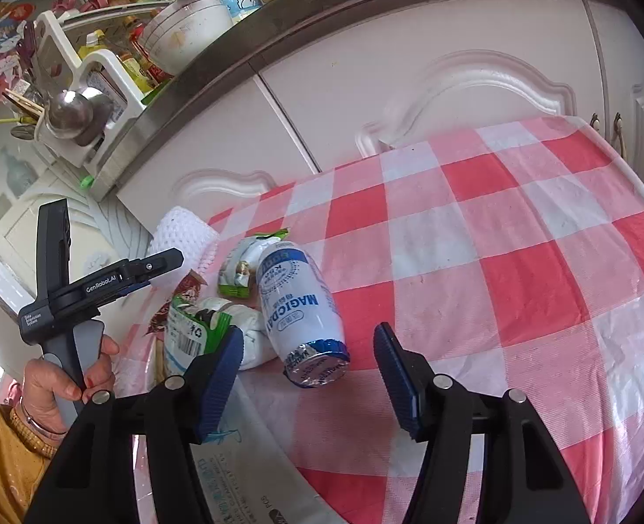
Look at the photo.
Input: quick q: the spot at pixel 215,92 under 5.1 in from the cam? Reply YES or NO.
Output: NO
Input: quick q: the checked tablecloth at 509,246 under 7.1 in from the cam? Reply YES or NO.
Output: YES
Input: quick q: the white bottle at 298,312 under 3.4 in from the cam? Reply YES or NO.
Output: NO
